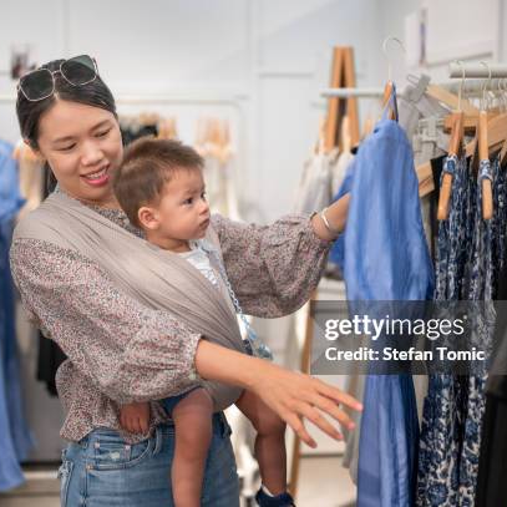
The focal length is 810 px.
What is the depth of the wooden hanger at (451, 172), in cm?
144.8
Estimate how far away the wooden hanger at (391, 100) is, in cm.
147.9
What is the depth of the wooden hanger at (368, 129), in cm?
293.6
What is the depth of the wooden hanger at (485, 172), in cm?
146.8
